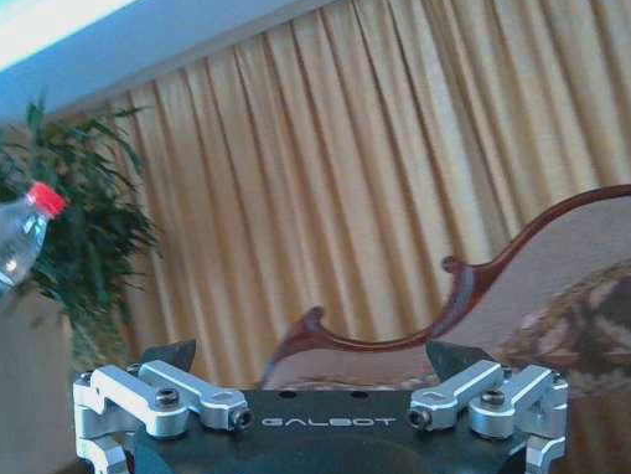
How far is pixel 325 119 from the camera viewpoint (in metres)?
2.503

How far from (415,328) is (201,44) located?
178.3 cm

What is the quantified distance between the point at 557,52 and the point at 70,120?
105.67 inches

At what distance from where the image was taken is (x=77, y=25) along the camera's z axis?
6.529 feet

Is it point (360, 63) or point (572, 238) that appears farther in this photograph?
point (360, 63)

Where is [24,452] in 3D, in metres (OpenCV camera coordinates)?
(-1.571, 1.163, 2.511)

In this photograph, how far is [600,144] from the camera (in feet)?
7.083

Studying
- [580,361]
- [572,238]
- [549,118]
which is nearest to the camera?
[580,361]

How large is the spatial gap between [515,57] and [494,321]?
4.208ft

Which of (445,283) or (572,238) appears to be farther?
(445,283)

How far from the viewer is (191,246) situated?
2737mm

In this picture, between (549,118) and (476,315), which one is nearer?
(476,315)

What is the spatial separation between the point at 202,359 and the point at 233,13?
67.92 inches

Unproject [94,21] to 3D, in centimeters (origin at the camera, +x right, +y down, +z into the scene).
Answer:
(-92.4, -90.3, 197.0)

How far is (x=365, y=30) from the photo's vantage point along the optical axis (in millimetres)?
2443

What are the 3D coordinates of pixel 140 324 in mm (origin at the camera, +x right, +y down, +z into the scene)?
(-1036, 518, 2816)

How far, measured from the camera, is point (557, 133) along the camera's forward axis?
2.210 m

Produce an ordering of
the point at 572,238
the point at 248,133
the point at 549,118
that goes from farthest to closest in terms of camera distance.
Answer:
the point at 248,133 > the point at 549,118 > the point at 572,238

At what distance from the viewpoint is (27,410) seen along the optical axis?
2.587 meters

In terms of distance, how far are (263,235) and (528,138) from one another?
1375 millimetres

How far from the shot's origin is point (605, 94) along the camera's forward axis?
2.154 meters

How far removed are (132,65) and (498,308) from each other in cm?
209.1

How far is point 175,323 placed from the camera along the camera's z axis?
108.71 inches
